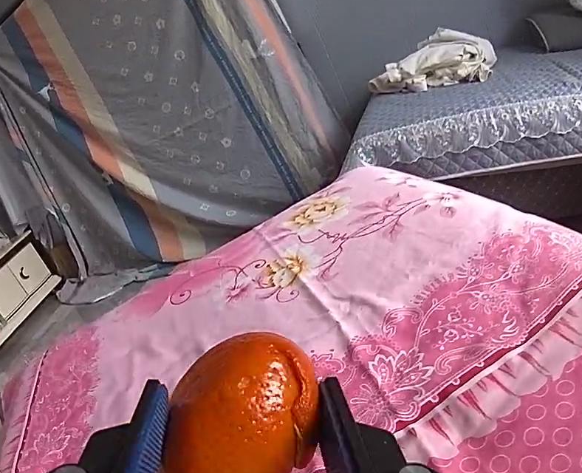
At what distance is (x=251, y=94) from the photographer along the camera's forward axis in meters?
1.795

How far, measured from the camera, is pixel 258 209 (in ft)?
6.795

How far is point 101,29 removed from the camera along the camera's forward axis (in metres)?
1.786

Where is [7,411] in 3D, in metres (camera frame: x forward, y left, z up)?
(0.585, 0.452, -0.276)

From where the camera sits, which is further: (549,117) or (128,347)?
(549,117)

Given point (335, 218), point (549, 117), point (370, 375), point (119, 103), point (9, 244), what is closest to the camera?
point (370, 375)

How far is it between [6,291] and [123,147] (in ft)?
3.890

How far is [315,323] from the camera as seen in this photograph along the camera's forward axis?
468 millimetres

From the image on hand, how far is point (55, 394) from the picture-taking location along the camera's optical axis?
53.8 cm

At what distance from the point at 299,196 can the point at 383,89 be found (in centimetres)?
59.4

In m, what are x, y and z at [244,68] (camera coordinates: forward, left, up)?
(1.744, 0.177, 0.682)

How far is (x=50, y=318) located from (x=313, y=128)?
71.82 inches

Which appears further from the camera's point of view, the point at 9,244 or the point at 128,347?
the point at 9,244

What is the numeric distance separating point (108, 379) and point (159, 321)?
11.5cm

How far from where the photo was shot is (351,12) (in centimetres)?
197.4

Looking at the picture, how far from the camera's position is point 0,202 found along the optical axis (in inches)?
98.98

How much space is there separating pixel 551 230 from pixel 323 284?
26.9 centimetres

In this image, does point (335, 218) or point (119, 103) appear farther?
point (119, 103)

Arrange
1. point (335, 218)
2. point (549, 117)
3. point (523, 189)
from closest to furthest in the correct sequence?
point (335, 218)
point (549, 117)
point (523, 189)

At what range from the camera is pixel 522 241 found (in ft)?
1.413

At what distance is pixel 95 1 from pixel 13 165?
1.223 metres

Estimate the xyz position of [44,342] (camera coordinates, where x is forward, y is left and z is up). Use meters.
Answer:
(2.116, 1.306, -0.552)

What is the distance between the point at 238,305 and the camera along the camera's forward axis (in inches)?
21.96
